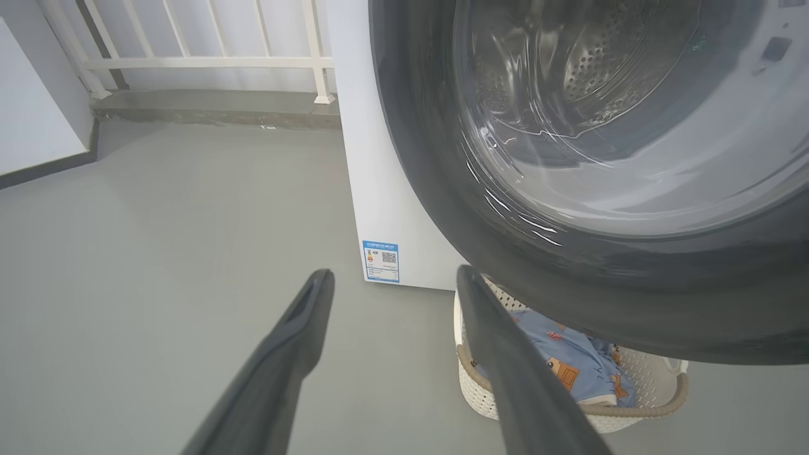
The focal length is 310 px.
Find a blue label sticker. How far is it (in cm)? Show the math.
Location: (380, 261)
Endpoints: (365, 262), (398, 261)
Size in the image = sqrt((398 - 365)^2 + (262 - 261)^2) = 33 px
Actual size: about 6.5 cm
Distance = focal length * actual size / size in the image = 310 * 6.5 / 33 = 61.1 cm
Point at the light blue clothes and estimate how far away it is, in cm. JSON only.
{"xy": [569, 360], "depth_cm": 43.3}
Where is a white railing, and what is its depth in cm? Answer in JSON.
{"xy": [208, 62], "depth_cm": 119.9}
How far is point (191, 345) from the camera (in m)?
0.554
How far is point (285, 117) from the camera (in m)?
1.194
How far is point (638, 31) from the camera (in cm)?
34.3
